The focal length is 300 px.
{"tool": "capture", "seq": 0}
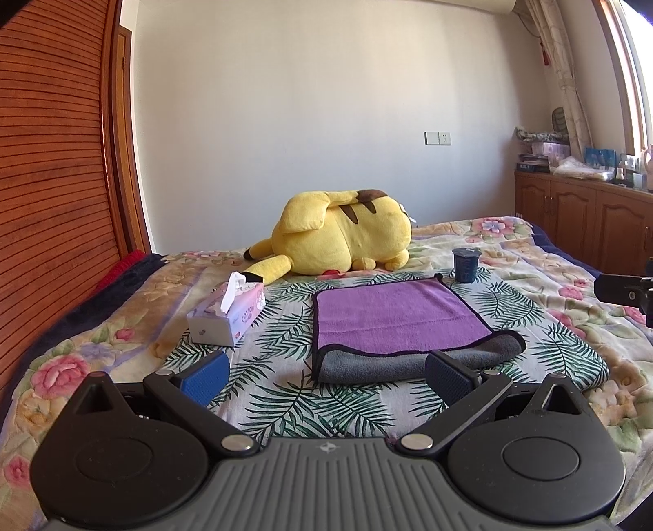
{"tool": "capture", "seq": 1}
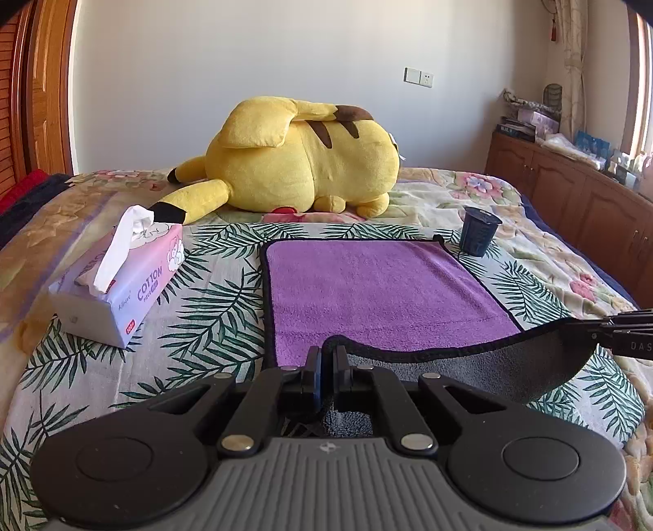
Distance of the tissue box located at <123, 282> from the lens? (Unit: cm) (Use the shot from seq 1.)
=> approximately 21.3 centimetres
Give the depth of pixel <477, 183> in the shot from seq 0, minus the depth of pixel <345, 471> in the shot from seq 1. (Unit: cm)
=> 166.0 centimetres
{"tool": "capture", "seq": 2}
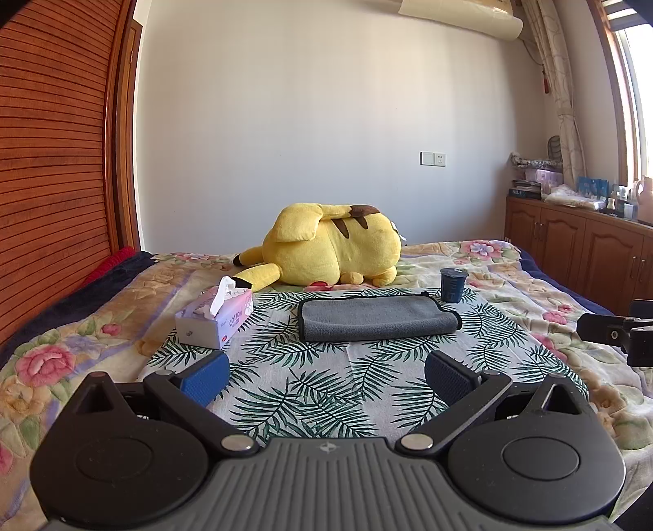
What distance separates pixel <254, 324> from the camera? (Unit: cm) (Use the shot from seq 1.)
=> approximately 27.0 centimetres
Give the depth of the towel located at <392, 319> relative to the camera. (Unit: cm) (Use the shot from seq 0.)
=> approximately 50.1 centimetres
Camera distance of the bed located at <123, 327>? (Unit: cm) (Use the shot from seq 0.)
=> approximately 52.6 centimetres
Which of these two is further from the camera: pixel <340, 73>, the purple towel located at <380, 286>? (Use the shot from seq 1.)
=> pixel <340, 73>
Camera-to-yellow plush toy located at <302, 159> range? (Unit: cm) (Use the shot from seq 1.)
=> approximately 51.3 centimetres
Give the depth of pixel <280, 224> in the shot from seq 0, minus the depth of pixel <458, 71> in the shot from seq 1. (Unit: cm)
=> -54.5 centimetres
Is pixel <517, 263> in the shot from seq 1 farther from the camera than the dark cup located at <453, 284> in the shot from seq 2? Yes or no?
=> no
